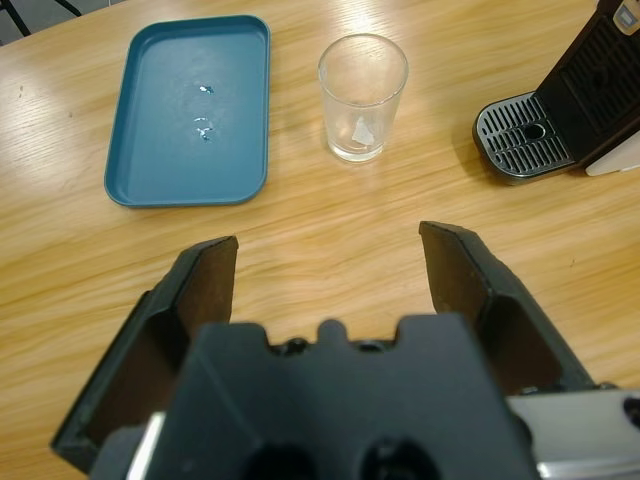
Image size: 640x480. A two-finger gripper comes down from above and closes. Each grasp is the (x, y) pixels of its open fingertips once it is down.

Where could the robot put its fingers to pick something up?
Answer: [[310, 88], [411, 93]]

